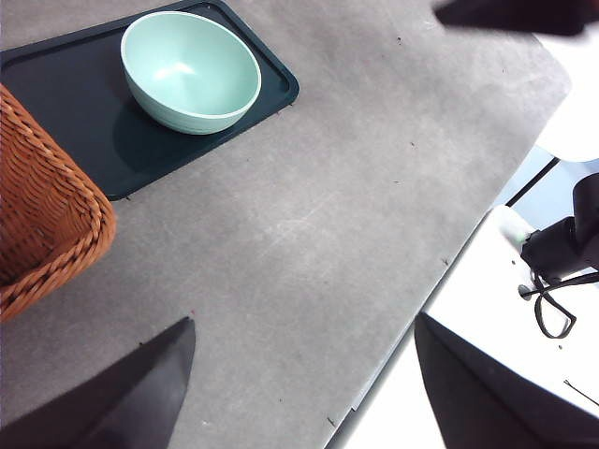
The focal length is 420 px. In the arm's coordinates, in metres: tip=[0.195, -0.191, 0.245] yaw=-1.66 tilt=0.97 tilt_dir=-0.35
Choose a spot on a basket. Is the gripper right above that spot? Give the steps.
Basket: pixel (57, 217)
Where the gripper would land: (199, 429)
Error right in the picture ≈ -0.118 m
Error up in the picture ≈ 0.123 m
Picture right, in the arm's axes = (cos(yaw), sin(yaw)) = (cos(-1.66), sin(-1.66)) = (-0.089, -0.996)
Picture up, in the arm's axes = (-sin(yaw), cos(yaw)) = (0.996, -0.089)
Move = error right × picture right + error up × picture up = -0.118 × (-0.089, -0.996) + 0.123 × (0.996, -0.089) = (0.133, 0.107) m
Goal = tip + move = (0.195, -0.191) + (0.133, 0.107) = (0.328, -0.084) m
Distance to move = √(0.133² + 0.107²) = 0.171 m
Lined up (within 0.02 m)? 0.171 ≥ 0.02, so no
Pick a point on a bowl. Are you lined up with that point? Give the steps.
Bowl: pixel (192, 74)
Where the gripper would land: (199, 429)
Error right in the picture ≈ -0.052 m
Error up in the picture ≈ 0.324 m
Picture right, in the arm's axes = (cos(yaw), sin(yaw)) = (cos(-1.66), sin(-1.66)) = (-0.089, -0.996)
Picture up, in the arm's axes = (-sin(yaw), cos(yaw)) = (0.996, -0.089)
Move = error right × picture right + error up × picture up = -0.052 × (-0.089, -0.996) + 0.324 × (0.996, -0.089) = (0.327, 0.023) m
Goal = tip + move = (0.195, -0.191) + (0.327, 0.023) = (0.522, -0.168) m
Distance to move = √(0.327² + 0.023²) = 0.328 m
Lined up (within 0.02 m)? 0.328 ≥ 0.02, so no
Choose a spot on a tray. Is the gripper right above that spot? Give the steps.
Tray: pixel (67, 79)
Where the gripper would land: (199, 429)
Error right in the picture ≈ -0.154 m
Error up in the picture ≈ 0.274 m
Picture right, in the arm's axes = (cos(yaw), sin(yaw)) = (cos(-1.66), sin(-1.66)) = (-0.089, -0.996)
Picture up, in the arm's axes = (-sin(yaw), cos(yaw)) = (0.996, -0.089)
Move = error right × picture right + error up × picture up = -0.154 × (-0.089, -0.996) + 0.274 × (0.996, -0.089) = (0.287, 0.129) m
Goal = tip + move = (0.195, -0.191) + (0.287, 0.129) = (0.482, -0.062) m
Distance to move = √(0.287² + 0.129²) = 0.315 m
Lined up (within 0.02 m)? 0.315 ≥ 0.02, so no
